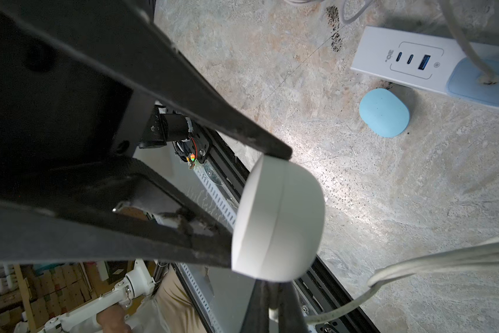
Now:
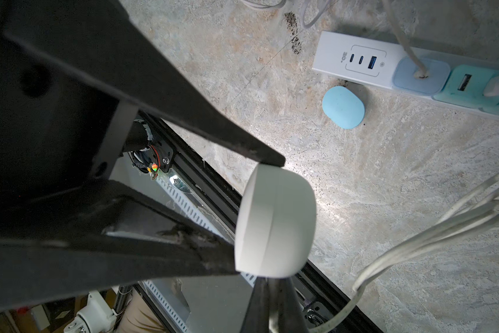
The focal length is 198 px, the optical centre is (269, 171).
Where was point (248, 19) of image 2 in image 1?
[288, 15]
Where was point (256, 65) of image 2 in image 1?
[293, 63]
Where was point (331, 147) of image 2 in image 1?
[366, 155]
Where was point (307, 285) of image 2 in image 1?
[327, 297]
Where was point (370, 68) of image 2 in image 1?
[420, 68]
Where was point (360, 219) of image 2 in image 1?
[392, 239]
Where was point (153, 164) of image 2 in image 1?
[192, 155]
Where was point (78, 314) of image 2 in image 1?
[126, 275]
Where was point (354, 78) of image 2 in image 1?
[400, 80]
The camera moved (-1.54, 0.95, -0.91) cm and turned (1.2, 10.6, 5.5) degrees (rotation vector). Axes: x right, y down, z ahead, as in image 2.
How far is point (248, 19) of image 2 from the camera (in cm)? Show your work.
Same point in image 1: (288, 15)
Lens distortion: small, but non-square pixels can throw off triangulation
Depth: about 31.6 cm
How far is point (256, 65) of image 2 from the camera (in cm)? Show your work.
Same point in image 1: (293, 63)
Lens distortion: small, but non-square pixels can throw off triangulation
Depth: about 32.6 cm
